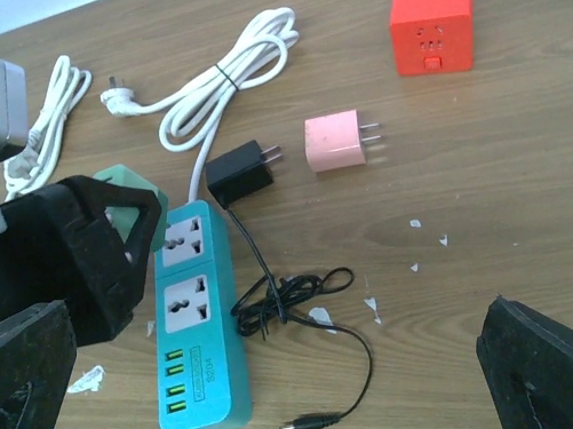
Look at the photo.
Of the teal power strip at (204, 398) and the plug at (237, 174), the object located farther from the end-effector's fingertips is the plug.
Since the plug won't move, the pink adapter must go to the left in the image to meet it.
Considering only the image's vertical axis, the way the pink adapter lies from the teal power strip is up.
